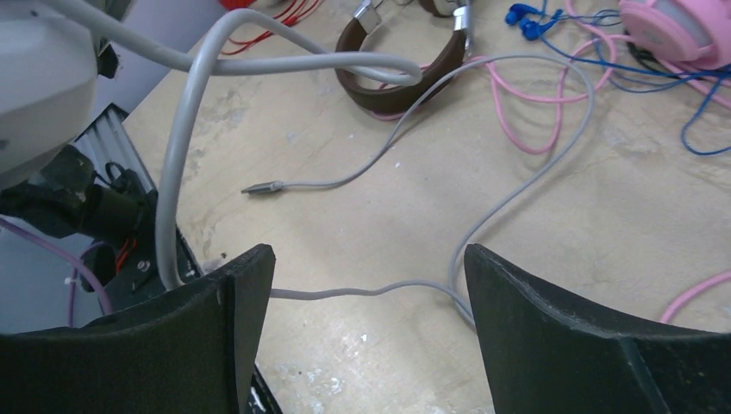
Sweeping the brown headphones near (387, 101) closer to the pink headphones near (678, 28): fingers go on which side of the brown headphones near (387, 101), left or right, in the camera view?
left
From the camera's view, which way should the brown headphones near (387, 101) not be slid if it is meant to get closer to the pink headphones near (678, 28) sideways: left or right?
left
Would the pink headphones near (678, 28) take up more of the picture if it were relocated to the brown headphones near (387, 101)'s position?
no
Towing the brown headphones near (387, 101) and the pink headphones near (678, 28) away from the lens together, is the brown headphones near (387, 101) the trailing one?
no
